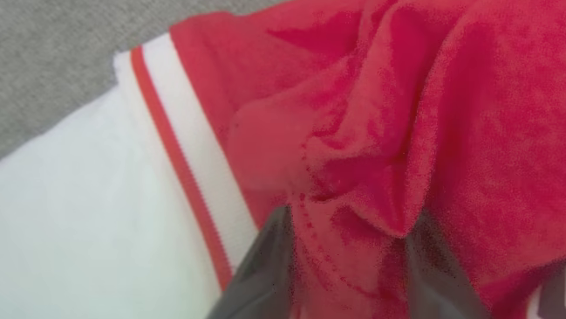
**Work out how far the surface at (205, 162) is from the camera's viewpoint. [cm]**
11.7 centimetres.

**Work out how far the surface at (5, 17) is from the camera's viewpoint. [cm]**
14.4 centimetres.

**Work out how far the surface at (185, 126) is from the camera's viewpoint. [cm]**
12.0 centimetres.

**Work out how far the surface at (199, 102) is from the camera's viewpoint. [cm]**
12.0 centimetres.

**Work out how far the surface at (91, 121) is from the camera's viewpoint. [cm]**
13.1 centimetres.

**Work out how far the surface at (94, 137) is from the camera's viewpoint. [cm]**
13.0 centimetres.

